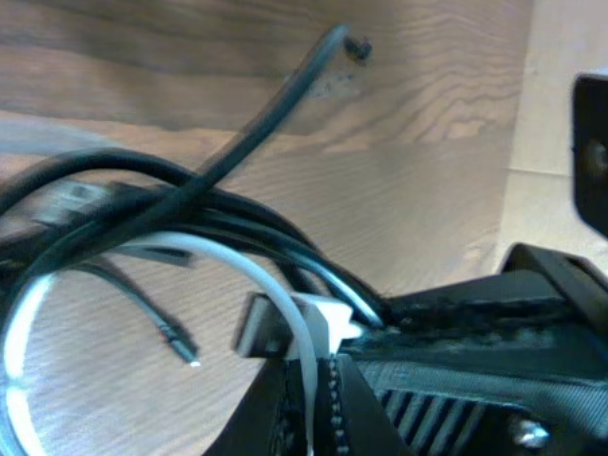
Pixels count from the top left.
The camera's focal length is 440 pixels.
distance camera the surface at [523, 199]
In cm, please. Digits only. 71.0
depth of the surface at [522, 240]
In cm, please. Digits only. 72.5
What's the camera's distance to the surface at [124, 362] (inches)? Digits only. 8.5
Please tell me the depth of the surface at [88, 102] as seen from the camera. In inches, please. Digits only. 7.0
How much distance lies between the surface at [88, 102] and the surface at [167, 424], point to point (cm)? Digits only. 17.7
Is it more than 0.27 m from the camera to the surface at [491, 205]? Yes.
